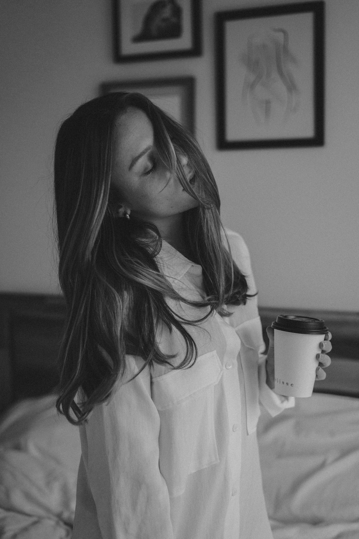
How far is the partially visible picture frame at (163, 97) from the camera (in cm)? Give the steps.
Endpoints: (100, 93), (194, 93)
Physical size ≈ 37.5 cm
Apparent size = 194 - 100 = 94 px
Focal length ≈ 470 px
Depth = focal length · physical size / apparent size = 470 · 37.5 / 94 = 187.5 cm
